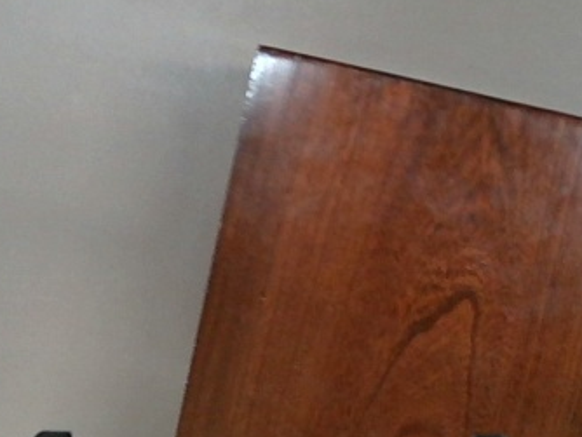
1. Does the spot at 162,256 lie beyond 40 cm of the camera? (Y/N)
Y
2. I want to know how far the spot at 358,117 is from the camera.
about 39.9 cm
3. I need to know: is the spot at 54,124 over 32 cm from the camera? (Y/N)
Y
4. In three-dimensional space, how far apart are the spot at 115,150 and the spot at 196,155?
about 8.0 cm
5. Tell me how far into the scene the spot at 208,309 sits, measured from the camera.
about 43.1 cm
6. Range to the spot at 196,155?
about 63.9 cm
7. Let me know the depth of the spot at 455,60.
about 58.6 cm
